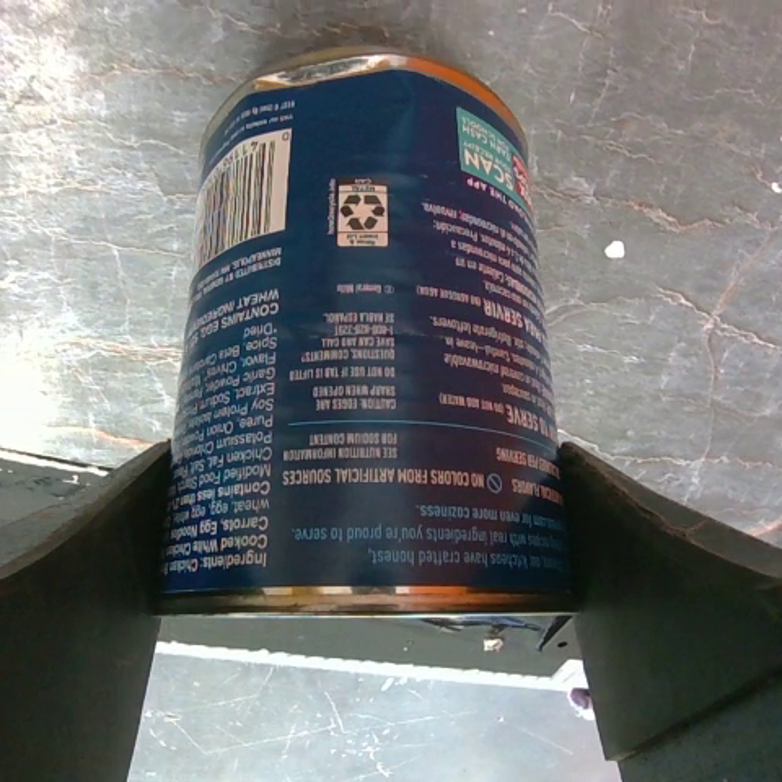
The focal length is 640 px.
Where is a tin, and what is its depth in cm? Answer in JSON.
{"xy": [365, 468], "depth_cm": 10.1}
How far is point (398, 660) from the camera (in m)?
0.367
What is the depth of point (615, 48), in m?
0.177
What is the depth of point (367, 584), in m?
0.095
